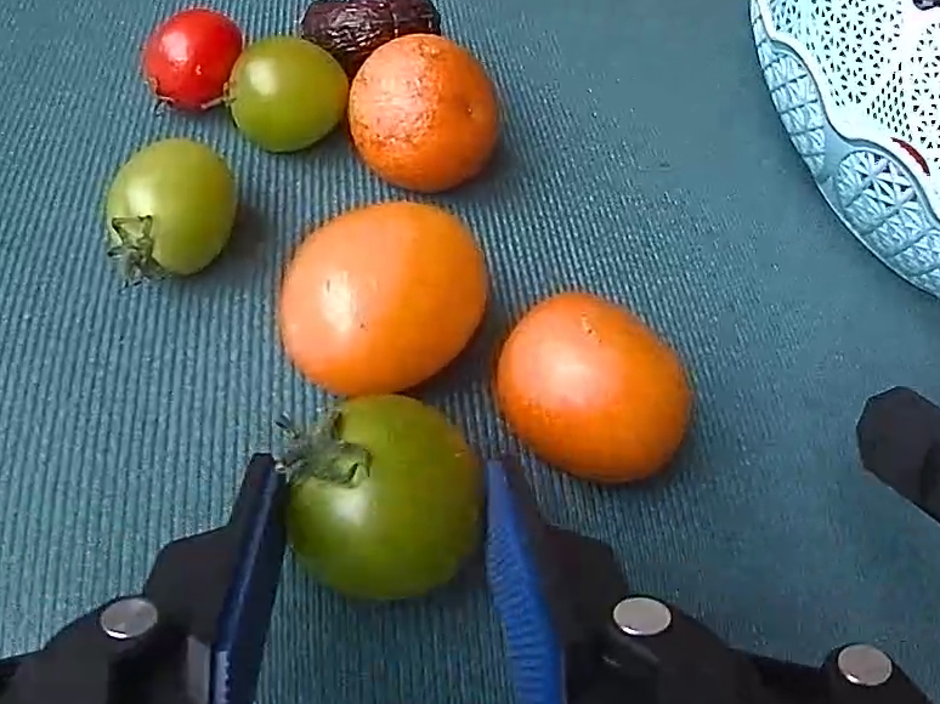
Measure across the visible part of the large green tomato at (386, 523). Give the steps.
Actual size: about 3.4 cm
Endpoints: (386, 395), (386, 601)
Apparent size = 601 - 395 = 206 px
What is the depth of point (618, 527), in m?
0.149
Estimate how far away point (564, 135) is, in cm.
23.0
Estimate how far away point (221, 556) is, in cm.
9.2
